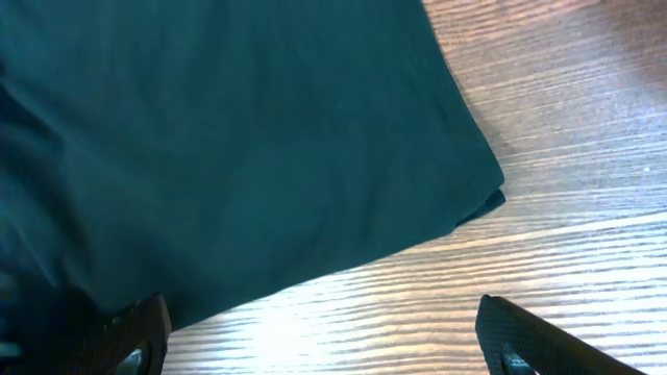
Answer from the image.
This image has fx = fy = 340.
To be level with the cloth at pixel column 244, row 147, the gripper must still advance 166 mm.
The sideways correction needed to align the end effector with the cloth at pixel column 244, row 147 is 64 mm left.
